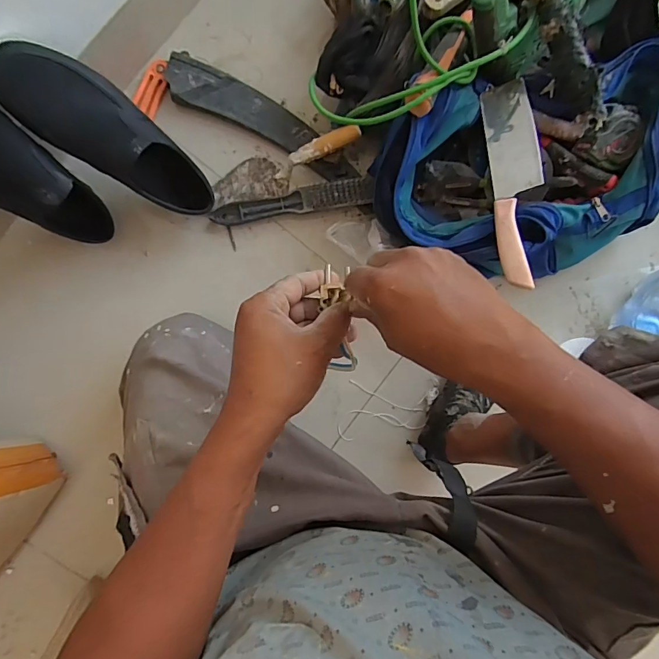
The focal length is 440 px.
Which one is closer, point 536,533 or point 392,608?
point 392,608

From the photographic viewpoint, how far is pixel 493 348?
0.827 ft

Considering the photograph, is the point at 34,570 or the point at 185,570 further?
the point at 34,570

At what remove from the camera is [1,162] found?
0.480 m

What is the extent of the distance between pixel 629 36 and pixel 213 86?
583mm

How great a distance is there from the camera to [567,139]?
1.978 ft

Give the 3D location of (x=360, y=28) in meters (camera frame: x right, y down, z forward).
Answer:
(0.042, -0.385, 0.575)

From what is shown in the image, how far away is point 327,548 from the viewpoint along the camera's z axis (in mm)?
338

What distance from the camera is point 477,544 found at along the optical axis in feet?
1.182

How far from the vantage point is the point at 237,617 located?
312 millimetres

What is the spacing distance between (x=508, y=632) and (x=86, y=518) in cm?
67.1

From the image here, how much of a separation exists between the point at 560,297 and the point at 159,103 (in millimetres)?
699

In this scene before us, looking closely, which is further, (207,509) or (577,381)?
(207,509)

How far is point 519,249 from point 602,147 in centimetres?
20.4

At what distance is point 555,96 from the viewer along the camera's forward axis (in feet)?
1.868

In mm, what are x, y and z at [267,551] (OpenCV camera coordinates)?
(-54, 198, 392)

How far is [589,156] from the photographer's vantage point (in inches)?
23.65

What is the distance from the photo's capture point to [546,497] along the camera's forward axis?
358 millimetres

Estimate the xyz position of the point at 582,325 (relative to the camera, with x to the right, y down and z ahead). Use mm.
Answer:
(429, -6, 721)

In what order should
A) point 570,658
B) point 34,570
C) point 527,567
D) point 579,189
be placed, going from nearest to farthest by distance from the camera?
point 570,658 < point 527,567 < point 579,189 < point 34,570

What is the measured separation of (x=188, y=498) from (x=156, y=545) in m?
0.036

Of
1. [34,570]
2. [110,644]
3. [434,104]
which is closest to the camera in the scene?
[110,644]

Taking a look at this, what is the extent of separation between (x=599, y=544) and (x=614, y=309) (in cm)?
52.5
